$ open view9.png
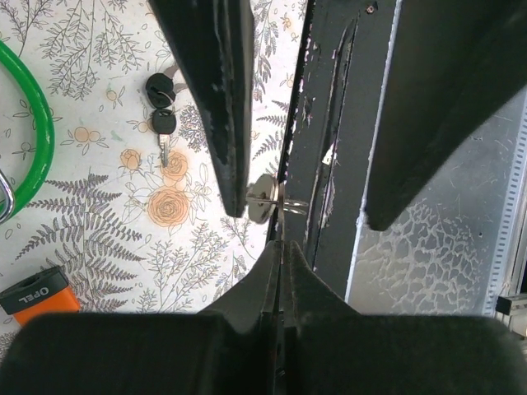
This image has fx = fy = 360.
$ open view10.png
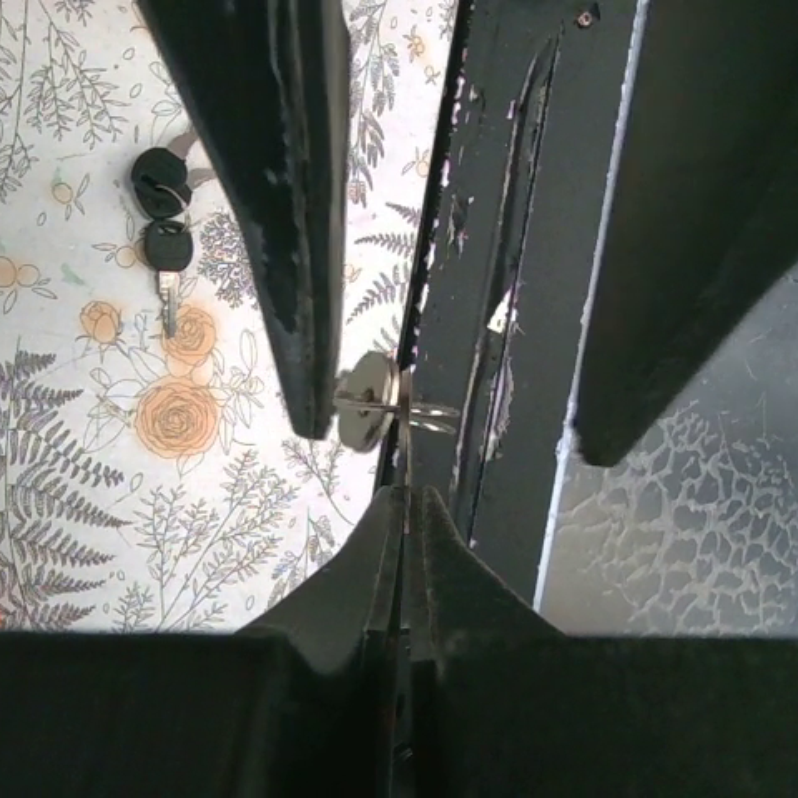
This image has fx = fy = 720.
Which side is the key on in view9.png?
left
